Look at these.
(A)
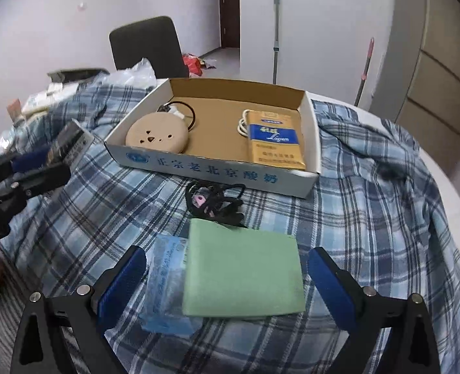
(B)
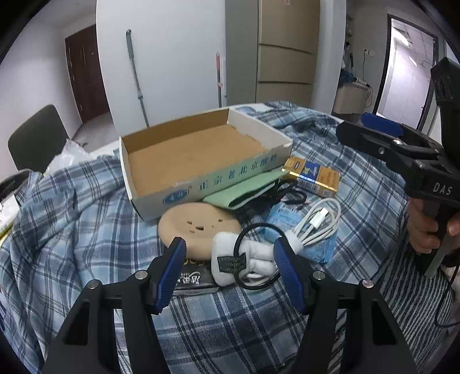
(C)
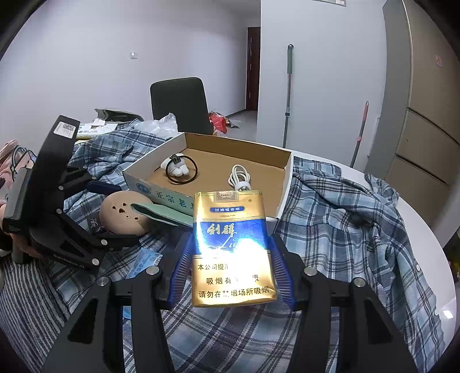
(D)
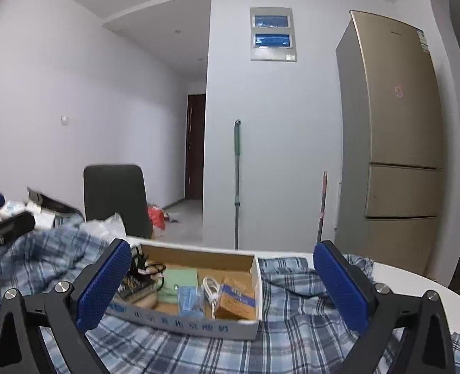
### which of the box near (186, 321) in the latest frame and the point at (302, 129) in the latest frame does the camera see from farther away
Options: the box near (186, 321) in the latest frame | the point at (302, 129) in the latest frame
the point at (302, 129) in the latest frame

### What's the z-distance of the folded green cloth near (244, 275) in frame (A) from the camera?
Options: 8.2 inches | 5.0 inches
5.0 inches

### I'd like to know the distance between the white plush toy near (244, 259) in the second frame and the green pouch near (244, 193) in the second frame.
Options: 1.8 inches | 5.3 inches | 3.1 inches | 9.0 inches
3.1 inches

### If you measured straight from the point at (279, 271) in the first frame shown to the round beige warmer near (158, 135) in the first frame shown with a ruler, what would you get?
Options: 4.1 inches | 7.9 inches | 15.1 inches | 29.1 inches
7.9 inches

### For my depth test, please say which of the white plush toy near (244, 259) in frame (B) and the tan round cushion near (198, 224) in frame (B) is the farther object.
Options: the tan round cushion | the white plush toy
the tan round cushion

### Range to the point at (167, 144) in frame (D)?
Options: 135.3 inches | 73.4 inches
135.3 inches

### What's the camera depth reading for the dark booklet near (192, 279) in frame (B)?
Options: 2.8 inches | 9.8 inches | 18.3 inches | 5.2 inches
5.2 inches

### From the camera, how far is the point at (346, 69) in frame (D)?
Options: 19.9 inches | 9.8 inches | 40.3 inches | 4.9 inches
40.3 inches

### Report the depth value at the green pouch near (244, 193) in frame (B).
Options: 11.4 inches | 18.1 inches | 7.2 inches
7.2 inches

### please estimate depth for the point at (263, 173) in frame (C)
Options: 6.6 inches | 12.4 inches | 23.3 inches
12.4 inches

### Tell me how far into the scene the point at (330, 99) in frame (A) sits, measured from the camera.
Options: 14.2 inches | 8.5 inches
14.2 inches

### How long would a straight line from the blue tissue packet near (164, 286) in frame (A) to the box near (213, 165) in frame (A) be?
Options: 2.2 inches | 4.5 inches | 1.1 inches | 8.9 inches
4.5 inches

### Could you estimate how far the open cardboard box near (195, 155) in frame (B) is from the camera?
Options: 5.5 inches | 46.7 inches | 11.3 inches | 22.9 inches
11.3 inches

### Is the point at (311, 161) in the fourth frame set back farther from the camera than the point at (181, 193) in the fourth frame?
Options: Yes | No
No

